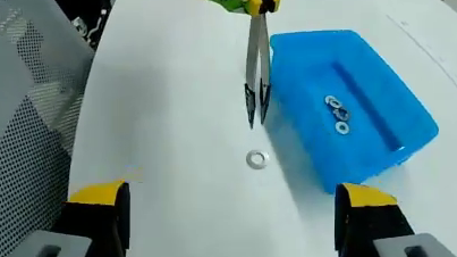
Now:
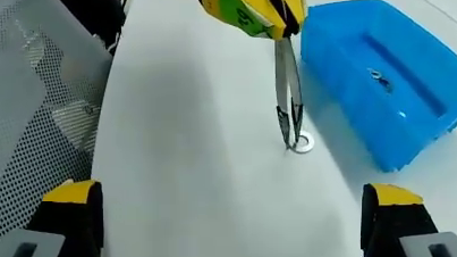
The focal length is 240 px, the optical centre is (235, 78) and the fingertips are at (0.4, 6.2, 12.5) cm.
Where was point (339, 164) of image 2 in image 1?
[289, 183]
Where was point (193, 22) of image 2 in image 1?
[173, 23]
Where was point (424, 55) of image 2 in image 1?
[386, 91]
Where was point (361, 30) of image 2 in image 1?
[330, 59]
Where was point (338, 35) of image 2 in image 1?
[305, 64]
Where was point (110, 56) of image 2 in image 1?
[92, 51]
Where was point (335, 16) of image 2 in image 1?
[304, 45]
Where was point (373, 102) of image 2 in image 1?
[328, 130]
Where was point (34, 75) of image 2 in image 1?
[21, 66]
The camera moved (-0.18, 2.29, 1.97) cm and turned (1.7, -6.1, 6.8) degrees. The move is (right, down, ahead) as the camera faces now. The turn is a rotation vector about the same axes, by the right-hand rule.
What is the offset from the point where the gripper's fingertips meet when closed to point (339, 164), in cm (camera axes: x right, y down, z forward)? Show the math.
In image 1: (289, 183)
Lens distortion: large, but it mostly cancels out here
Without the rotation = (289, 183) rotated by (-1.7, 6.1, -6.8) degrees = (331, 186)
Disparity in y = 186 - 164 = 22 px
Pixels from centre = 186 - 78 = 108 px
Depth = (focal length × move down - pixels from centre × move ahead) / disparity = (240 × 2.29 - 108 × 1.97) / 22 = (549.6 - 212.76) / 22 = 336.84 / 22 = 15.3 cm
Right of the camera ≈ 7.5 cm
Down from the camera ≈ 6.2 cm
Offset = (right, down, depth) - fingertips = (7.5, 6.2, 15.3) - (0.4, 6.2, 12.5) = (7.1, 0.0, 2.8) cm
Between the fingers? no
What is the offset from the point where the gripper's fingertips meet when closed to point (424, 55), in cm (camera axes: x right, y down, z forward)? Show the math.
In image 1: (386, 91)
Lens distortion: too large to triangulate
Estimated depth ≈ 18.5 cm
Right of the camera ≈ 19.1 cm
Down from the camera ≈ -2.3 cm
Offset = (right, down, depth) - fingertips = (19.1, -2.3, 18.5) - (0.4, 6.2, 12.5) = (18.7, -8.5, 6.0) cm
Between the fingers? no
